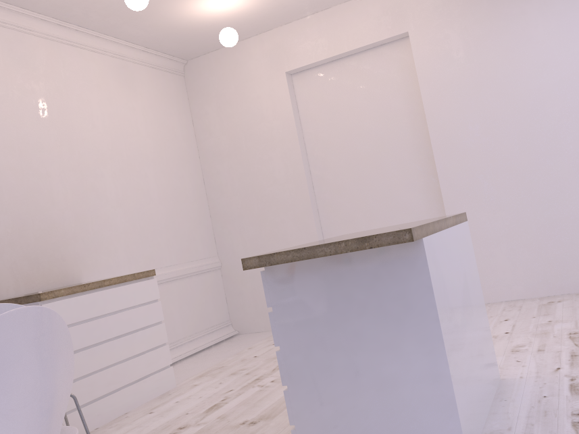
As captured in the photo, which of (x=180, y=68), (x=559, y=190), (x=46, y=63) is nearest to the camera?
(x=46, y=63)

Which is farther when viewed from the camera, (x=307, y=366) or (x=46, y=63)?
(x=46, y=63)

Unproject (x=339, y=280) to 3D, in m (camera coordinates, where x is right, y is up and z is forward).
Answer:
(0.18, -0.24, 2.23)

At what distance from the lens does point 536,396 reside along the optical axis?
8.72ft

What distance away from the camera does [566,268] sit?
493cm

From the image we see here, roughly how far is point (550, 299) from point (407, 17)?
8.82 feet

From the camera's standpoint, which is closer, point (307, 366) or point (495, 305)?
point (307, 366)

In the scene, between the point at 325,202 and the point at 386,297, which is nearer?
the point at 386,297

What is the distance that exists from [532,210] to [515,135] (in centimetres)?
64

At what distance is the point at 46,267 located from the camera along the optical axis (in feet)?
13.9

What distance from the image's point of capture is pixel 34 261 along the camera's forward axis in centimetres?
415

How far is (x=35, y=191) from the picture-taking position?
4270 mm

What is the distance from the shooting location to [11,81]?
4.25 metres

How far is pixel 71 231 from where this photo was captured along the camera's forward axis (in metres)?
4.51

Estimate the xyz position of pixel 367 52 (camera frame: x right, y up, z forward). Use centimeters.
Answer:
(73, 155, 566)

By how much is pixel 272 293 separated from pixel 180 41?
13.3ft

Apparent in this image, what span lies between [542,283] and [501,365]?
6.66ft

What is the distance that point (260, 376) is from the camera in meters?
4.04

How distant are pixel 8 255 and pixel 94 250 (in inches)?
31.6

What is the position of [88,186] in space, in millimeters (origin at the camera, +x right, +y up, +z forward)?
(-1618, 244, 4762)

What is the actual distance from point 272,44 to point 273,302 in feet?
13.5

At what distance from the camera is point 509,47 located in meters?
5.02

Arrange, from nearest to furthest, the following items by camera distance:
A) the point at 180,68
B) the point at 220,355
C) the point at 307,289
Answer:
the point at 307,289 → the point at 220,355 → the point at 180,68
